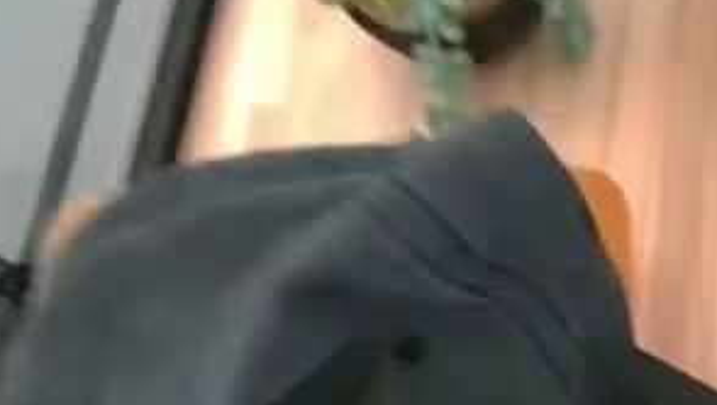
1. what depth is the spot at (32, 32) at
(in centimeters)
Depth: 190.3 cm.
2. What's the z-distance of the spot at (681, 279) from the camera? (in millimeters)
About 305 mm from the camera.
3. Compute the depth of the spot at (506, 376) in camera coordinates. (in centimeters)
Looks like 23.4 cm.
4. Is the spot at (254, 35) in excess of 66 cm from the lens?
No
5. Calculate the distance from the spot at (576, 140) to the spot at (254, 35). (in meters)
About 0.191 m, straight-line.
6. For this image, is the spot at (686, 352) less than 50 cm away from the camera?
Yes
